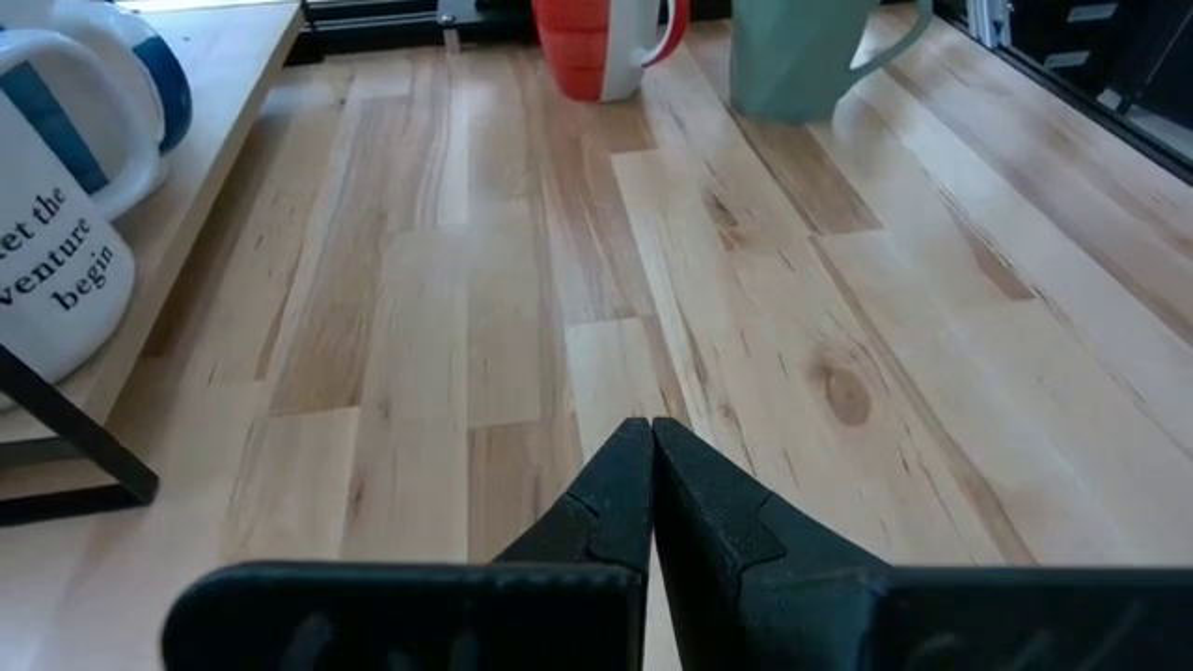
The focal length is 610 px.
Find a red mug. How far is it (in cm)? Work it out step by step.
Location: (603, 45)
Endpoints: (545, 51), (671, 51)
Span in the image = 671 - 545 = 126 px
True span ≈ 8.6 cm
Distance = focal length × true span / span in the image = 610 × 8.6 / 126 = 41.6 cm
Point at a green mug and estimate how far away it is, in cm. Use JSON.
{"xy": [796, 36], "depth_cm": 35.3}
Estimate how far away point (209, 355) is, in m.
0.270
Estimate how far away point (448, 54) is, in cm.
48.8
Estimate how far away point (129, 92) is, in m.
0.227
